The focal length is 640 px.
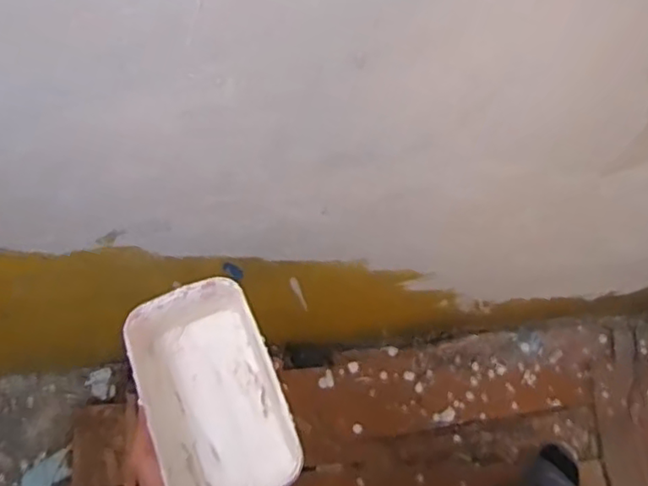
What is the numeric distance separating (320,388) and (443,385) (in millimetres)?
291

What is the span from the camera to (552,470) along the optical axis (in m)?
1.402

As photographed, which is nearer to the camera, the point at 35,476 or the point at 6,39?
the point at 6,39

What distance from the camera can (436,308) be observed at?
1.328 meters

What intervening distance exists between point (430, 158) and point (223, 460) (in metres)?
0.363

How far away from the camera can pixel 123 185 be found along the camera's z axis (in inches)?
27.00

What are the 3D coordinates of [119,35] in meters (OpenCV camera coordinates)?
(-0.149, -0.151, 0.456)

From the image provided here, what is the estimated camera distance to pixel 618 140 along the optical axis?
2.422 ft

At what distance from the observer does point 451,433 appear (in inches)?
58.90

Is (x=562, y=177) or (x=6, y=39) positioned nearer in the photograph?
(x=6, y=39)

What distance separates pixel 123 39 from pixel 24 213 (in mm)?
350

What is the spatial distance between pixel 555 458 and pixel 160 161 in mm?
1195

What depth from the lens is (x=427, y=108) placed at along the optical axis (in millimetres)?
599

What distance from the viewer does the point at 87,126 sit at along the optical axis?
570 mm

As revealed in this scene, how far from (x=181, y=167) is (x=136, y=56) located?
0.629 feet

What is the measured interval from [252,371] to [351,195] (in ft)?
0.841

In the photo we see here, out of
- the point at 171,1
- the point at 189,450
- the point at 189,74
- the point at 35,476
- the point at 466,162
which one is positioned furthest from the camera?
the point at 35,476

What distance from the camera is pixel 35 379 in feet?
4.938

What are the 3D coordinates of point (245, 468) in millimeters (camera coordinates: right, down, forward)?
(-70, 198, 591)

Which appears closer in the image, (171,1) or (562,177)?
(171,1)

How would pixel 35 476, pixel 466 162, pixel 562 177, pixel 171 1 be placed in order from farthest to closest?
pixel 35 476 > pixel 562 177 > pixel 466 162 > pixel 171 1

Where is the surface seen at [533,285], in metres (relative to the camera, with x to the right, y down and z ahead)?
(0.432, 0.085, 1.332)

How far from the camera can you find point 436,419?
149.5 cm
